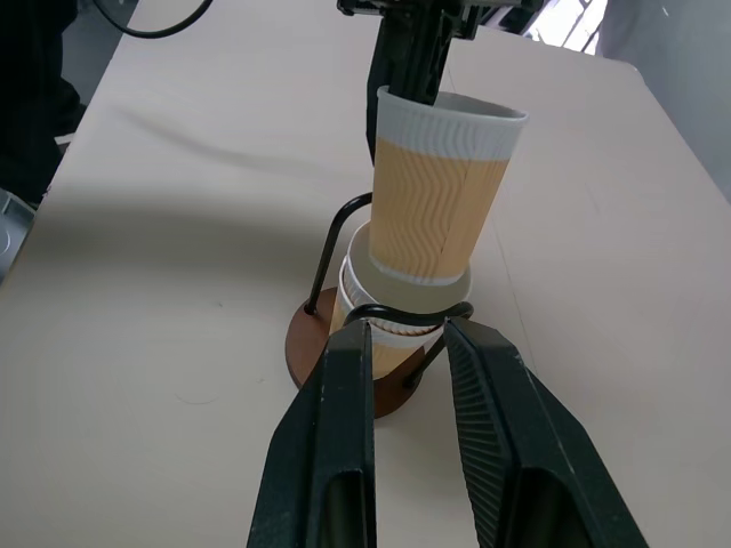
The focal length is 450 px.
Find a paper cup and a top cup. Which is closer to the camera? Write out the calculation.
Paper cup: at (367, 284), depth: about 22.6 cm
Top cup: at (442, 154), depth: about 18.0 cm
Comparison: 18.0 < 22.6
Closer to the camera: top cup
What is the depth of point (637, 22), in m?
1.04
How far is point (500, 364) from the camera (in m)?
0.07
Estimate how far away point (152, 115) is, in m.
0.41
